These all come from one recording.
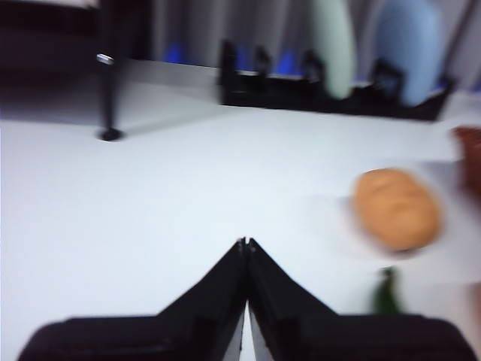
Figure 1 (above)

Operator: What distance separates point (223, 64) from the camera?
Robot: 539 mm
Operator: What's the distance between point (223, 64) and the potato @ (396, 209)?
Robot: 368 mm
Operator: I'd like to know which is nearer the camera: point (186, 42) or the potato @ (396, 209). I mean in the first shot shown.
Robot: the potato @ (396, 209)
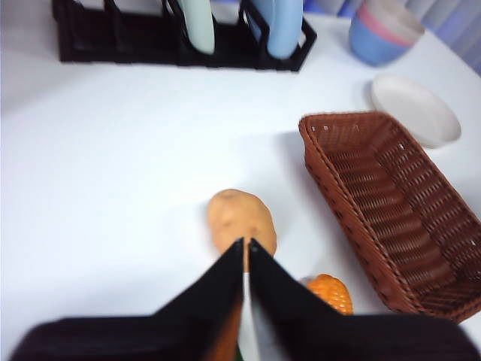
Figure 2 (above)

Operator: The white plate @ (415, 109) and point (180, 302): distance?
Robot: 745 mm
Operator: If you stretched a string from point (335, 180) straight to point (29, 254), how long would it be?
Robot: 316 mm
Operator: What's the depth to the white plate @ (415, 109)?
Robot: 708 mm
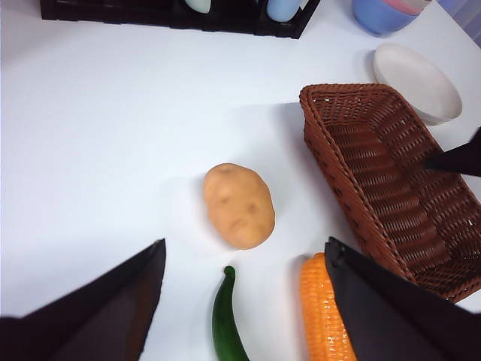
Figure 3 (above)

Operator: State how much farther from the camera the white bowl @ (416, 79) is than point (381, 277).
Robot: 597 mm
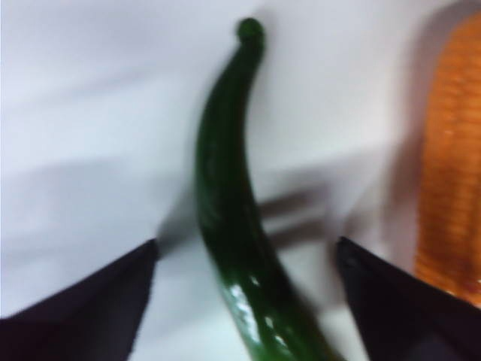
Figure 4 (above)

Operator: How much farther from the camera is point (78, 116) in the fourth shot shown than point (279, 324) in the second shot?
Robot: 49 mm
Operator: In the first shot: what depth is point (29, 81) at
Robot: 519 mm
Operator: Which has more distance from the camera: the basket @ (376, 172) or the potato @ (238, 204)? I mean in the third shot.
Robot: the basket
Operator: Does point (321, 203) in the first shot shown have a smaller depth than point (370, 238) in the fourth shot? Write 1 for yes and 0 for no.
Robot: 0
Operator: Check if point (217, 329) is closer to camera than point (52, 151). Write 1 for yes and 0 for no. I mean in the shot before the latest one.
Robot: 1
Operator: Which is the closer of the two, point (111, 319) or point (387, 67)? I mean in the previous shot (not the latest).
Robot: point (111, 319)
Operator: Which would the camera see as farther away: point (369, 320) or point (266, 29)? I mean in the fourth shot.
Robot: point (266, 29)
